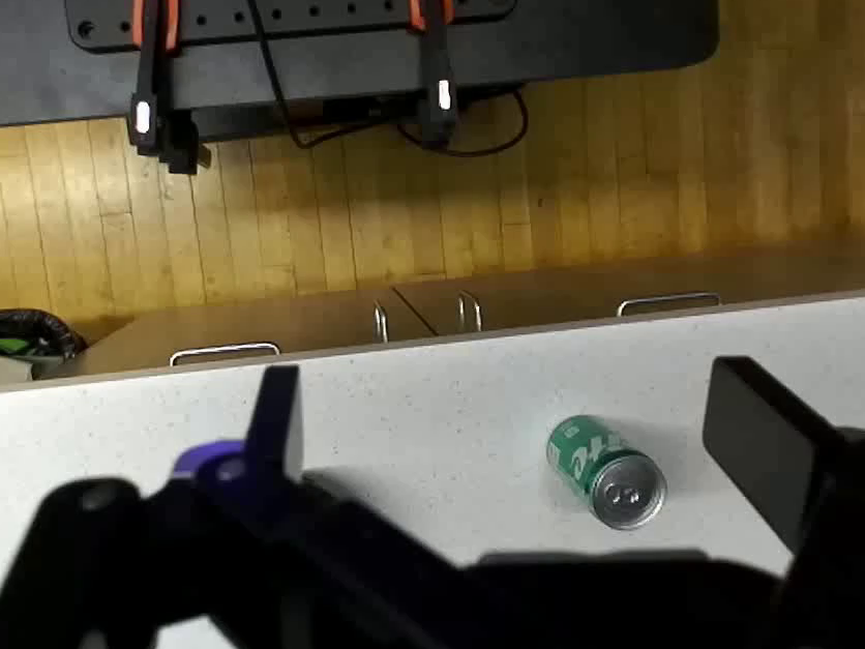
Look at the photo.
At full length, the can seen at (595, 470) measures close to 4.1 inches.
